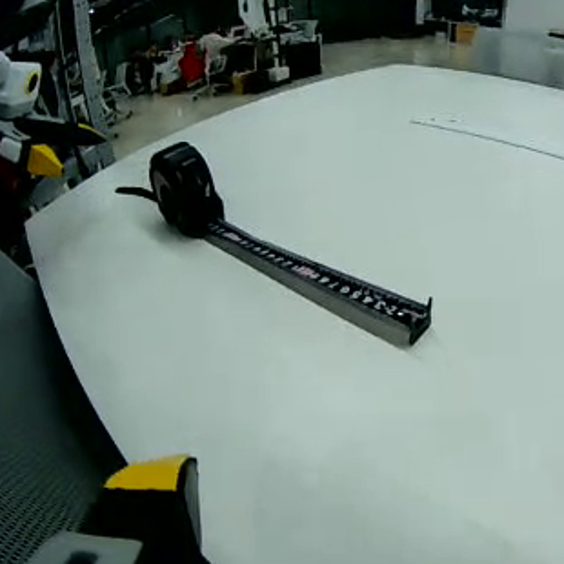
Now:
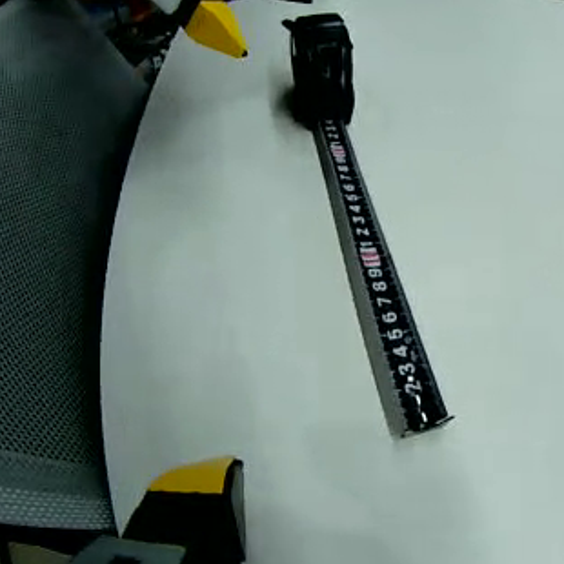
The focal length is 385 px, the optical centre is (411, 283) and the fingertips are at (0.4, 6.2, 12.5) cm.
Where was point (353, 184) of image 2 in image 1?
[258, 246]
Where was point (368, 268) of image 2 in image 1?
[308, 277]
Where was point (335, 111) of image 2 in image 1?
[211, 215]
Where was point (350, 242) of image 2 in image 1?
[284, 272]
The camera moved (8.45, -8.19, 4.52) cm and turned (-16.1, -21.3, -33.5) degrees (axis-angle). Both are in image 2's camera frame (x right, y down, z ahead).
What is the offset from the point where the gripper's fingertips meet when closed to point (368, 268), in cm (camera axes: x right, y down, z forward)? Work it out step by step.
Same point in image 1: (308, 277)
Lens distortion: small
Corrected for the turn = (308, 277) rotated by (16.1, 21.3, 33.5) degrees = (498, 155)
Disparity in x = 498 - 368 = 130 px
Pixels from centre = 498 - 411 = 87 px
Depth = (focal length * move right - pixels from centre * move ahead) / disparity = (385 * 8.45 - 87 * 4.52) / 130 = (3253.25 - 393.24) / 130 = 2860.01 / 130 = 22.0 cm
Right of the camera = (x - centre x) * depth / focal length = (368 - 411) * 22.0 / 385 = -2.5 cm
Down from the camera = (y - centre y) * depth / focal length = (268 - 283) * 22.0 / 385 = -0.9 cm
Offset = (right, down, depth) - fingertips = (-2.5, -0.9, 22.0) - (0.4, 6.2, 12.5) = (-2.9, -7.1, 9.5) cm
Between the fingers? no
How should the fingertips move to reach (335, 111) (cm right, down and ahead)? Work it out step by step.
Same point in image 1: (211, 215)
Lens distortion: too large to triangulate
Estimated depth ~ 28.4 cm
Right of the camera ~ -6.1 cm
Down from the camera ~ -13.8 cm
Offset = (right, down, depth) - fingertips = (-6.1, -13.8, 28.4) - (0.4, 6.2, 12.5) = (-6.5, -20.0, 15.9) cm
Between the fingers? no
